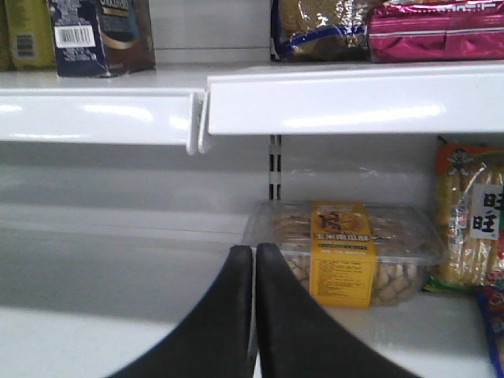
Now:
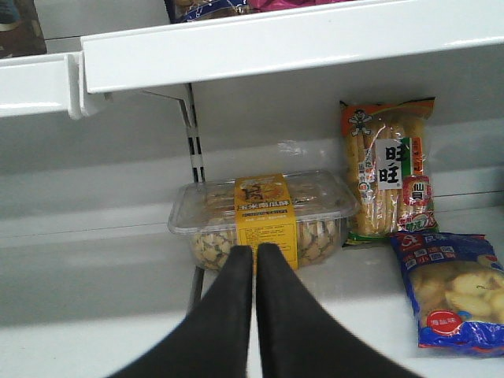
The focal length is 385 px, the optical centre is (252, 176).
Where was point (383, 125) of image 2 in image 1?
[483, 168]
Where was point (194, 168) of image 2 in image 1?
[270, 185]
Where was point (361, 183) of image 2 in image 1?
[450, 228]
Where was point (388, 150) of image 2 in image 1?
[487, 196]
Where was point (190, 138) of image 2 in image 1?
[271, 155]
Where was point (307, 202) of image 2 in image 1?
[388, 241]
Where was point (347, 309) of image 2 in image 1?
[418, 362]
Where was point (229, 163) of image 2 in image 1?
[308, 184]
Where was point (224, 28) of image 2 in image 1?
[353, 84]
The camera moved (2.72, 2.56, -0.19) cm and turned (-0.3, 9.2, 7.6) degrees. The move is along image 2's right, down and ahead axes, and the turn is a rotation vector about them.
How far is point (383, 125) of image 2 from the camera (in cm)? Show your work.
Same point in image 1: (483, 168)
Lens distortion: small
Without the rotation = (483, 168) rotated by (0.3, -9.2, -7.6) degrees = (403, 142)
Disparity in x = 403 − 383 = 20 px
Pixels from centre = 403 − 252 = 151 px
Depth = (focal length × move right − pixels from centre × move ahead) / disparity = (385 × 2.72 − 151 × (-0.19)) / 20 = (1047.2 − (-28.69)) / 20 = 1075.89 / 20 = 53.8 cm
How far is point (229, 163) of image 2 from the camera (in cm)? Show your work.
Same point in image 1: (308, 184)
Lens distortion: small
Without the rotation = (308, 184) rotated by (0.3, -9.2, -7.6) degrees = (246, 179)
Disparity in x = 246 − 229 = 17 px
Pixels from centre = 246 − 252 = -6 px
Depth = (focal length × move right − pixels from centre × move ahead) / disparity = (385 × 2.72 − (-6) × (-0.19)) / 17 = (1047.2 − 1.14) / 17 = 1046.06 / 17 = 61.5 cm
